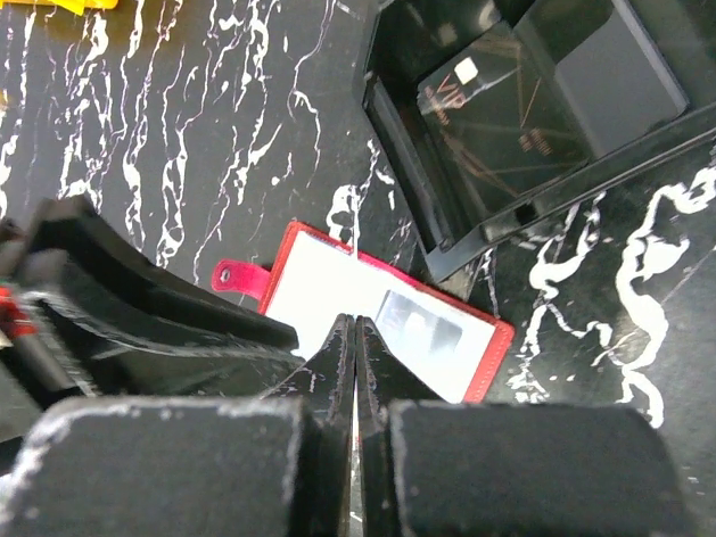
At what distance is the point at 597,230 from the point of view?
0.219 m

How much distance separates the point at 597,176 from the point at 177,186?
31.1cm

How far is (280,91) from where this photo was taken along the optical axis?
1.024 ft

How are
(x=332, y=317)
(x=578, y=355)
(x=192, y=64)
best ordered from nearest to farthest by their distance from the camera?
(x=578, y=355) → (x=332, y=317) → (x=192, y=64)

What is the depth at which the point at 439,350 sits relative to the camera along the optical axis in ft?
0.837

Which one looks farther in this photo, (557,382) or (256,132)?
(256,132)

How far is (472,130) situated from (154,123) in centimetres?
27.6

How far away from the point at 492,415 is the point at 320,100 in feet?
0.959

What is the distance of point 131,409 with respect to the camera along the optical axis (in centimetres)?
3.5

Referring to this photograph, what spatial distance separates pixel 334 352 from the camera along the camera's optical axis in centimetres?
11.0

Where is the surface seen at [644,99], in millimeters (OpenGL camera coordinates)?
(129, 76, -197)

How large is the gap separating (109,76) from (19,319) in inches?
13.62

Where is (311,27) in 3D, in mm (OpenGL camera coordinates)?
(-32, 163, -301)

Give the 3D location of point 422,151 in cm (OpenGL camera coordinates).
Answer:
(3.3, 5.9, -22.5)

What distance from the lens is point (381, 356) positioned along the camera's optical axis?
0.106m

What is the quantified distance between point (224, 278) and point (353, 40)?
0.184 metres

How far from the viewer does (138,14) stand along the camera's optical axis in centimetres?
38.6

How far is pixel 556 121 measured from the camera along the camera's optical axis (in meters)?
0.214

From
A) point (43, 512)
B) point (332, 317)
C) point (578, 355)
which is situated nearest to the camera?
point (43, 512)

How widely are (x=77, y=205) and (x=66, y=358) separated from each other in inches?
2.47

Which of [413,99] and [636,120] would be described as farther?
[413,99]

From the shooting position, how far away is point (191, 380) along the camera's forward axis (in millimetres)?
190

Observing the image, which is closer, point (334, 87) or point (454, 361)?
point (454, 361)
